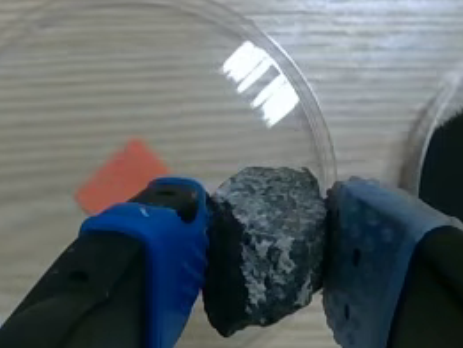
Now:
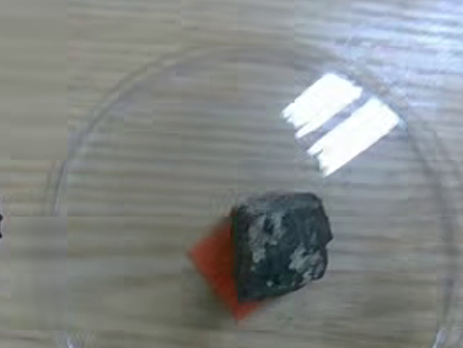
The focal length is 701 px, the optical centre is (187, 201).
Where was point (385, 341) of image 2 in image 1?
hidden
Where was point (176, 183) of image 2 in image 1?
[58, 129]
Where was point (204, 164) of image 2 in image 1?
[83, 108]
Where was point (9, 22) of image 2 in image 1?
out of view
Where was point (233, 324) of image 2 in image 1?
hidden
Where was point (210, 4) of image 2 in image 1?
out of view
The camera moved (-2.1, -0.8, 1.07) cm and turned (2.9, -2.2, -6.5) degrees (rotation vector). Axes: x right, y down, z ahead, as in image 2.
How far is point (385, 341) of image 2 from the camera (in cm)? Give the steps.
In image 1: hidden, so can't triangulate
Depth ≈ 16.0 cm
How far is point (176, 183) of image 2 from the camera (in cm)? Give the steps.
In image 1: (58, 129)
Lens distortion: small
With the camera's turn undone = (58, 129) rotated by (-2.9, 2.2, 6.5) degrees = (93, 153)
Disparity in x = 93 - 176 = -83 px
Pixels from centre = 93 - 187 = -94 px
Depth = (focal length × move right - pixels from centre × move ahead) / disparity = (701 × (-2.1) - (-94) × 1.07) / (-83) = (-1472.1 - (-100.58)) / (-83) = -1371.52 / (-83) = 16.5 cm
